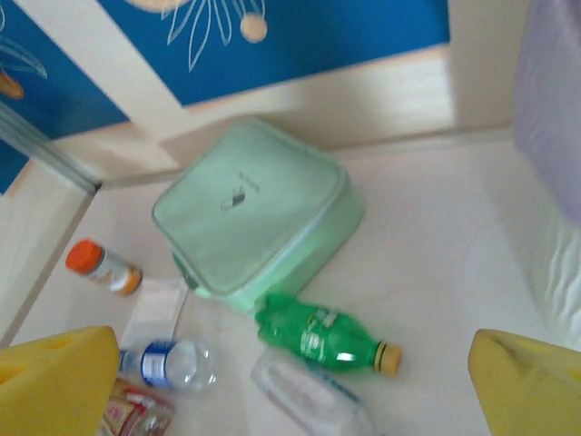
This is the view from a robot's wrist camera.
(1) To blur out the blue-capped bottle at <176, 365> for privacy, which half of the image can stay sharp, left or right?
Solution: right
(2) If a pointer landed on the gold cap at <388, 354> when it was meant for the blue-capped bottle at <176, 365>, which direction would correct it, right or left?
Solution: left
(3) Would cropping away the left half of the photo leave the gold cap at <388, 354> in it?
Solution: yes
